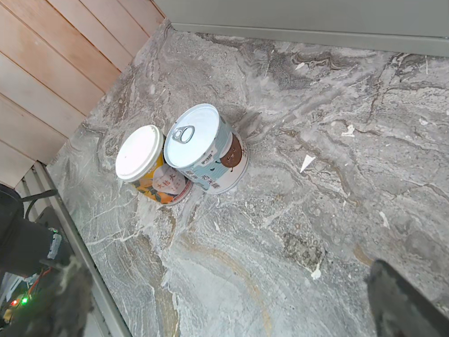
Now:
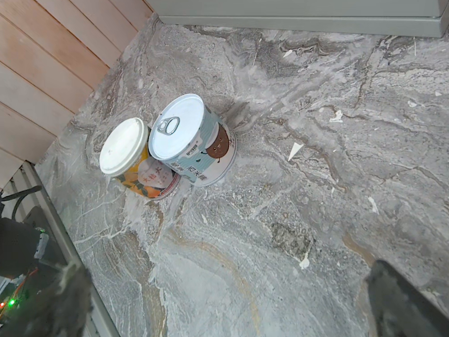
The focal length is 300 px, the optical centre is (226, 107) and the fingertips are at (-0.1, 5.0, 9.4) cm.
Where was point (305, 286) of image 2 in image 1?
[316, 296]
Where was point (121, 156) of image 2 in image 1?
[137, 163]
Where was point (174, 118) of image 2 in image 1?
[189, 127]
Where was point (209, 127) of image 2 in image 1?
[223, 137]
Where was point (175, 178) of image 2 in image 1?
[188, 185]
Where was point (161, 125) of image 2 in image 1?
[176, 133]
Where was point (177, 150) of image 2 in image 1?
[193, 158]
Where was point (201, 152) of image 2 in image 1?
[215, 161]
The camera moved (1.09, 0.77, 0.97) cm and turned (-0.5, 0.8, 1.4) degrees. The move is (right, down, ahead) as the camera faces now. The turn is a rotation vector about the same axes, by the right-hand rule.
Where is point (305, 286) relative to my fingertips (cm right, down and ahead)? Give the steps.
Match in image 1: (316, 296)
Lens distortion: small, but non-square pixels can throw off triangulation
Estimated depth ≈ 21.7 cm
Right of the camera ≈ 5.7 cm
Down from the camera ≈ 12.2 cm
From the fingertips = (right, down, depth) - fingertips = (5.7, 12.2, 21.7) - (-0.1, 5.0, 9.4) = (5.8, 7.2, 12.3) cm
Between the fingers? no
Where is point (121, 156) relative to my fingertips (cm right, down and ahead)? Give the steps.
Match in image 1: (137, 163)
Lens distortion: small
Without the rotation = (137, 163) rotated by (0.5, -0.8, -1.4) degrees = (134, 163)
Disparity in x = 134 - 121 = 13 px
Pixels from centre = 134 - 226 = -92 px
Depth = (focal length * move right - pixels from centre * move ahead) / disparity = (300 * 1.09 - (-92) * 0.97) / 13 = (327 - (-89.24)) / 13 = 416.24 / 13 = 32.0 cm
Right of the camera ≈ -11.2 cm
Down from the camera ≈ 4.9 cm
From the fingertips = (right, down, depth) - fingertips = (-11.2, 4.9, 32.0) - (-0.1, 5.0, 9.4) = (-11.1, -0.1, 22.6) cm
Between the fingers? no
